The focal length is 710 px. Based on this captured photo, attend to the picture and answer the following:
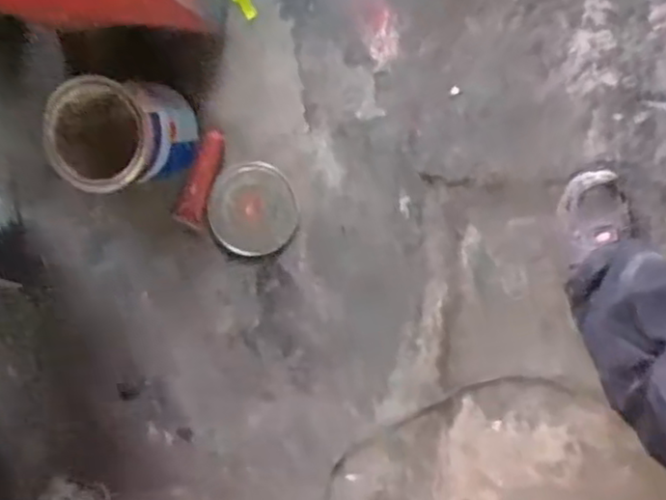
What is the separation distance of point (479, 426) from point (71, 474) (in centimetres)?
72.0

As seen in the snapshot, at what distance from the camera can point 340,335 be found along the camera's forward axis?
1.189 metres

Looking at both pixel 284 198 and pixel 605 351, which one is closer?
pixel 605 351

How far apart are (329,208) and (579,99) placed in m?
0.426

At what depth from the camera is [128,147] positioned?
101.9cm

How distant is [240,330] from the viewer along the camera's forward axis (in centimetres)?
119.5

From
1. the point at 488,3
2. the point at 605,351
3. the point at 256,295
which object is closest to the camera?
the point at 605,351

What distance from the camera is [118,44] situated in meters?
1.128

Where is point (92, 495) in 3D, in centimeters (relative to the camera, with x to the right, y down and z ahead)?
(-42.7, 43.6, 125.5)

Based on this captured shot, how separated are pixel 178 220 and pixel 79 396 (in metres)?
0.386

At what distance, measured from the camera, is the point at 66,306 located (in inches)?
48.93

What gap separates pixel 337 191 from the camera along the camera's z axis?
1.155m

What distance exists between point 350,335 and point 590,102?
1.746 ft

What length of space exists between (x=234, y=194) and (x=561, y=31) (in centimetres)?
57.5

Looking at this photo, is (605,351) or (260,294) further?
(260,294)

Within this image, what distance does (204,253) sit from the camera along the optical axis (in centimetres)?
119.3

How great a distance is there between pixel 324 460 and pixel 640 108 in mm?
762

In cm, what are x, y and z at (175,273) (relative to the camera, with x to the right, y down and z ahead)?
(-26.8, 4.0, 120.1)

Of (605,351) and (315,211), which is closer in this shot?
(605,351)

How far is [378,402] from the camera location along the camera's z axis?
119.3cm

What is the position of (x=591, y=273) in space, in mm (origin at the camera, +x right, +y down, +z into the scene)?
(391, 36, 1071)

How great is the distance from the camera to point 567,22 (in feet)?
3.566

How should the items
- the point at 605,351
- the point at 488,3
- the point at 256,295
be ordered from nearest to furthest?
1. the point at 605,351
2. the point at 488,3
3. the point at 256,295
